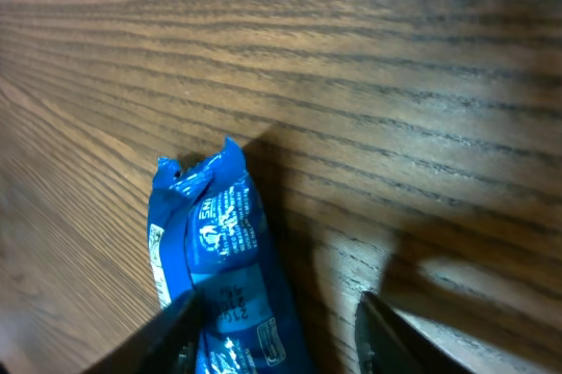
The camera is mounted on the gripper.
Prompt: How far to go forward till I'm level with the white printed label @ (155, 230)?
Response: Still 1.7cm.

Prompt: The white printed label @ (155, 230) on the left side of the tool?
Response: Yes

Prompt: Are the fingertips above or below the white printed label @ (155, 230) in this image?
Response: In the image, the fingertips are below the white printed label @ (155, 230).

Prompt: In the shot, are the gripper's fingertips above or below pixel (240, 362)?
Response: The gripper's fingertips appear above pixel (240, 362) in the shot.

